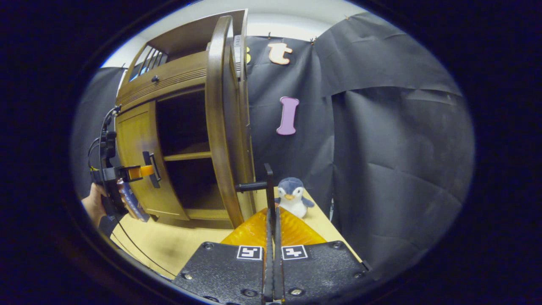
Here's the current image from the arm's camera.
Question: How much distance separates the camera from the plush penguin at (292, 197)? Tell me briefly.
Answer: Around 47.4cm.

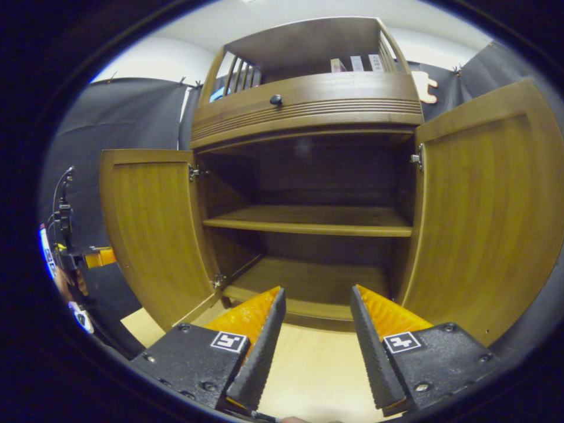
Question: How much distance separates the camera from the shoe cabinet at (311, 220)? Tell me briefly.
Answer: Around 44.5cm.

